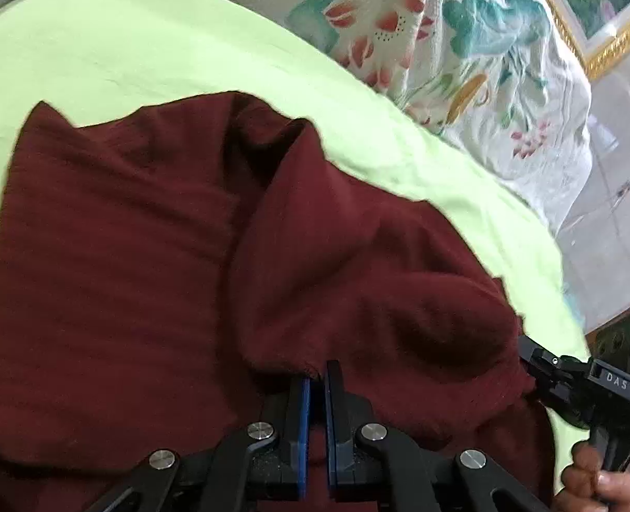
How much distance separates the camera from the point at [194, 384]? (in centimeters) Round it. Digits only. 11
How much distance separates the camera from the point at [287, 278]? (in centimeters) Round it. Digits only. 14
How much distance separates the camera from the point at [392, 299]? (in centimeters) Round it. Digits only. 15
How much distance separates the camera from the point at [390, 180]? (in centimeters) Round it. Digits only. 35
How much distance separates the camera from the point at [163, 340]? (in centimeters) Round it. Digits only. 11
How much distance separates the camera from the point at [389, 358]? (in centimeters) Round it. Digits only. 14
